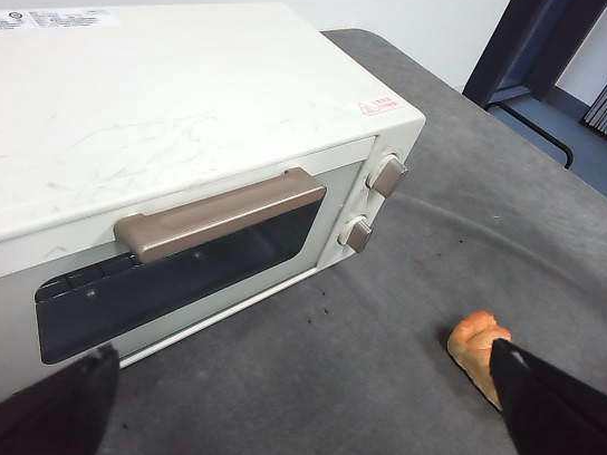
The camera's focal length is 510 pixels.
<question>depth of pixel [202, 317]
In cm, please. No need to be exact.</question>
<answer>Approx. 41 cm</answer>
<question>how about pixel [461, 73], is it farther than 300 cm from the camera
True or false?</question>
<answer>False</answer>
<question>Which is nearest the camera out of pixel [445, 408] and pixel [281, 125]?</question>
<answer>Pixel [281, 125]</answer>
<question>What's the distance from my viewpoint to pixel [27, 57] in cm? No need to be exact.</question>
<answer>Approx. 33 cm</answer>
<question>Is pixel [93, 291] out past 20 cm from the camera? True or false?</question>
<answer>True</answer>
<question>How far from the camera would you say pixel [224, 327] is in cm? No need to be exact.</question>
<answer>Approx. 47 cm</answer>
<question>Straight-line distance, pixel [224, 327] to pixel [445, 408] in cm? No need to be exact.</question>
<answer>Approx. 22 cm</answer>
